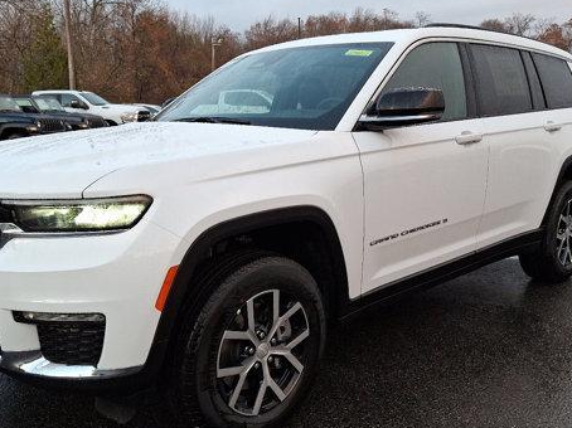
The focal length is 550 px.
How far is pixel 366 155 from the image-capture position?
2.58 meters

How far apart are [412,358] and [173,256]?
1.82 metres

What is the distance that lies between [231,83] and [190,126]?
616 mm

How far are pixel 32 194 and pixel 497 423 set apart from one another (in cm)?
219

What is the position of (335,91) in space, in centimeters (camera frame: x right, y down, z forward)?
(25, -63, 282)

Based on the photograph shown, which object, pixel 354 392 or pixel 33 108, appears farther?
pixel 33 108

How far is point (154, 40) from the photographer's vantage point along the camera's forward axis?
40625 millimetres

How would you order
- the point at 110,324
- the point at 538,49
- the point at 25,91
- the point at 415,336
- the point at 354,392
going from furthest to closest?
the point at 25,91, the point at 538,49, the point at 415,336, the point at 354,392, the point at 110,324

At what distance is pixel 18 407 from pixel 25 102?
13.4 metres

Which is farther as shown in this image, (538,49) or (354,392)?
(538,49)

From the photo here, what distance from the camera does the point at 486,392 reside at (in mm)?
2779

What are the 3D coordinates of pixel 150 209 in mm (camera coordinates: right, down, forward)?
(-472, -15, 1878)

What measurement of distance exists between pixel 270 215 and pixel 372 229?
2.14 ft

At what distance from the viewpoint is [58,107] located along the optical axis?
1615 centimetres

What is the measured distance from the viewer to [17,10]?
89.4ft

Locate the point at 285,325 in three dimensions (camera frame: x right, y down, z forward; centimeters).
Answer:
(0, 49, 238)

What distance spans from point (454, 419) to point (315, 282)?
0.90 metres

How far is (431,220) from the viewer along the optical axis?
117 inches

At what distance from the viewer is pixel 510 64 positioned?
3.78 m

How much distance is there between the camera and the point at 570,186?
4.25 m

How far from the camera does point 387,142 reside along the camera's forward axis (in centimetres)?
269

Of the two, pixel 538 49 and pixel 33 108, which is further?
pixel 33 108

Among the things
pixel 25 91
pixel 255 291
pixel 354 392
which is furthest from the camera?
pixel 25 91
